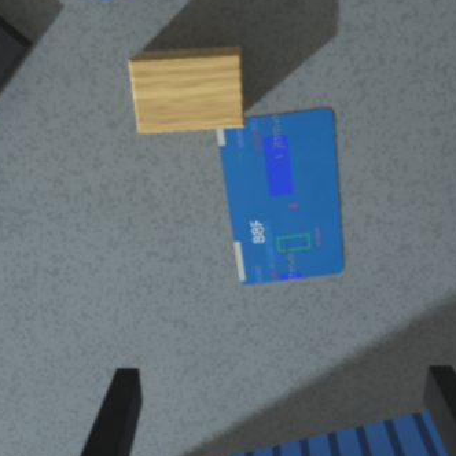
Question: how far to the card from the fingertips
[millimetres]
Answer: I'd put it at 142 millimetres.

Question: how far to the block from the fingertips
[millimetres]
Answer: I'd put it at 131 millimetres.

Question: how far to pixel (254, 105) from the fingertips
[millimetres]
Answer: I'd put it at 150 millimetres.

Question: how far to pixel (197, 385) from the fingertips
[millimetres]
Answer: I'd put it at 185 millimetres.

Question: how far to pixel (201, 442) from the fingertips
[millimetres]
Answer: I'd put it at 214 millimetres.

